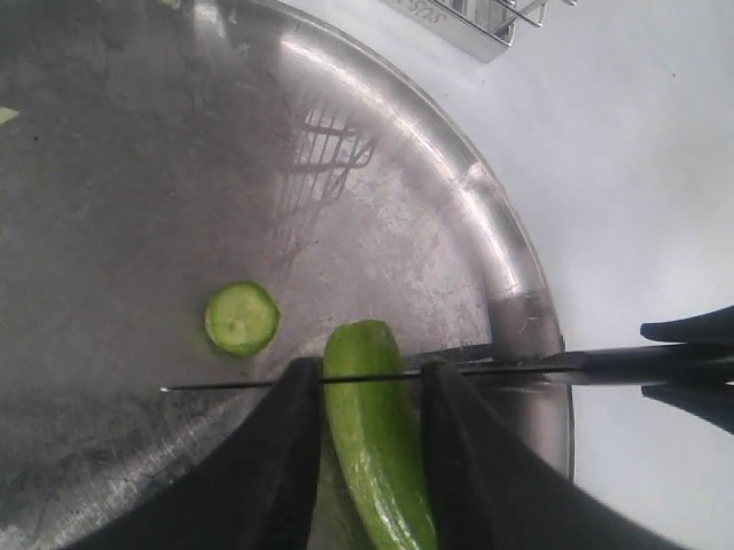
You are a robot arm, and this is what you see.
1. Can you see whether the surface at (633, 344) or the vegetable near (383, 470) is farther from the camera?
The surface at (633, 344)
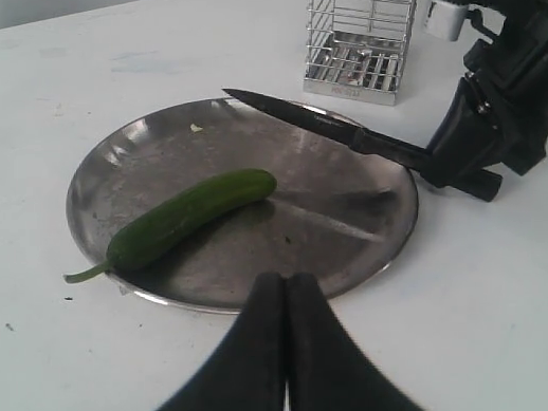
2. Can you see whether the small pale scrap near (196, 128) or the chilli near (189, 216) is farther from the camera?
The small pale scrap
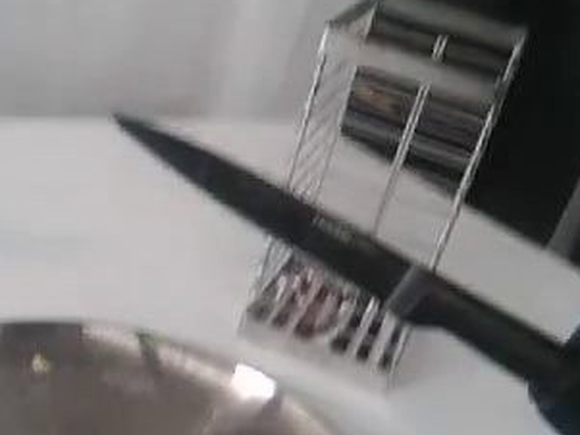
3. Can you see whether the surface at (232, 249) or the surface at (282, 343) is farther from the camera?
The surface at (232, 249)
